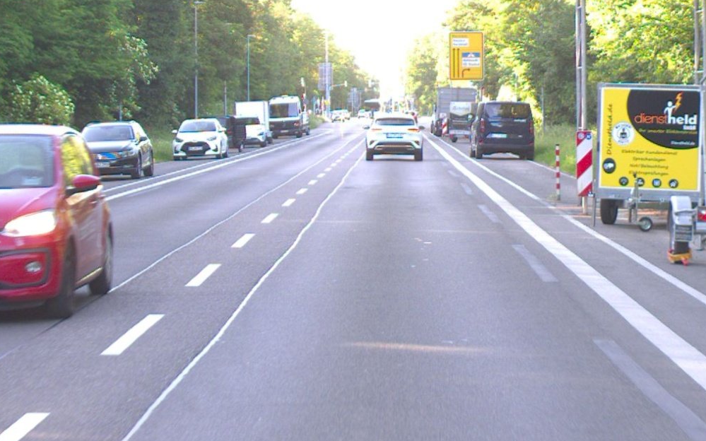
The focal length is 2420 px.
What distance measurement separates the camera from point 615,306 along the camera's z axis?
19.3m

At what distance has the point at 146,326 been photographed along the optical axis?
17148 millimetres

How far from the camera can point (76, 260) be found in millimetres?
18235

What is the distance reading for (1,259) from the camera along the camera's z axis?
18027mm

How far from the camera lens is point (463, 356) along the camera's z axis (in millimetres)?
15145

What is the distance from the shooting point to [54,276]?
18.1 meters

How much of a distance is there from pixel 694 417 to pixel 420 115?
6417 centimetres

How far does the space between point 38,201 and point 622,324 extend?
4478 mm

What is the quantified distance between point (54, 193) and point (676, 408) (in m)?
7.27

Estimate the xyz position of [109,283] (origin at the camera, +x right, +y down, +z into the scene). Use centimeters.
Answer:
(-189, 48, 1890)

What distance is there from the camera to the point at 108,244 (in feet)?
62.2

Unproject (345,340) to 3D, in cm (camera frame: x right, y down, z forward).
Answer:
(-4, 79, 1602)

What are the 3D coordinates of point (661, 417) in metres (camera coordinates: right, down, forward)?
(1.55, 0.98, 12.19)

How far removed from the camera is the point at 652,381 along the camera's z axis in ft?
45.2

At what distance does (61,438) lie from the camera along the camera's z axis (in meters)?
11.3
